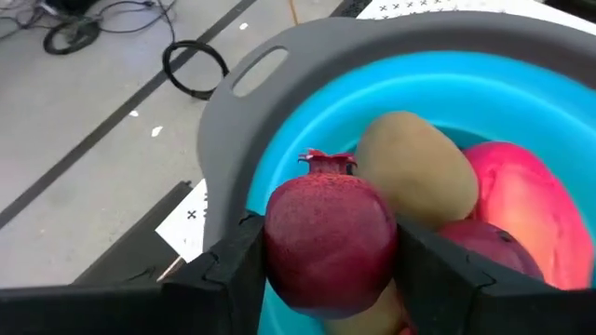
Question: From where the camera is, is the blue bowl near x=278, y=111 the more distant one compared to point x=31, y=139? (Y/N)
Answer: N

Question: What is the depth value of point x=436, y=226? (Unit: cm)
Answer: 11.9cm

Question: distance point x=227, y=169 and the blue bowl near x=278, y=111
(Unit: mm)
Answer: 36mm

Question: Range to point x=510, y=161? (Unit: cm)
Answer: 13.9cm

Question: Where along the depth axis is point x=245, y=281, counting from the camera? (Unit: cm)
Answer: 7.0cm

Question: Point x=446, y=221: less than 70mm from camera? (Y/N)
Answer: N

